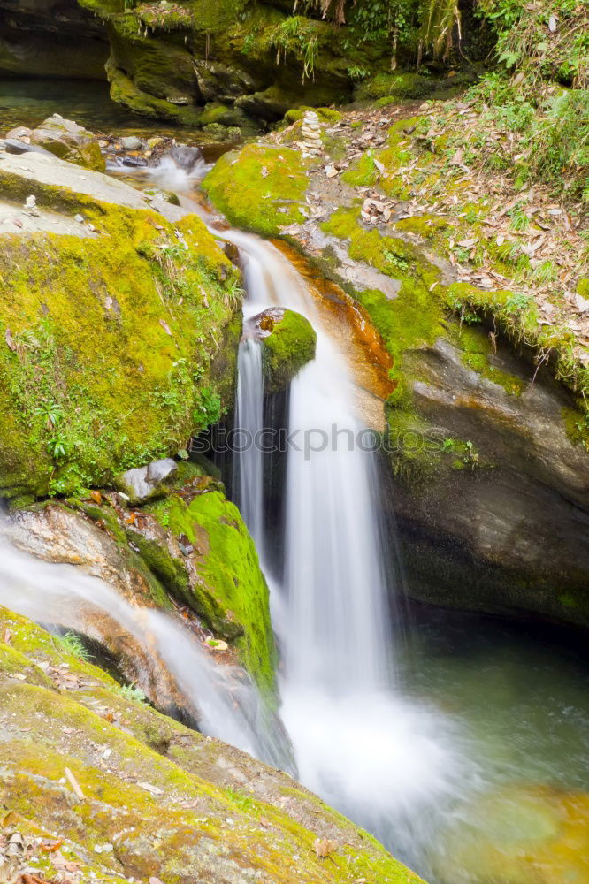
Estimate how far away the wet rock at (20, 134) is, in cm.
902.3
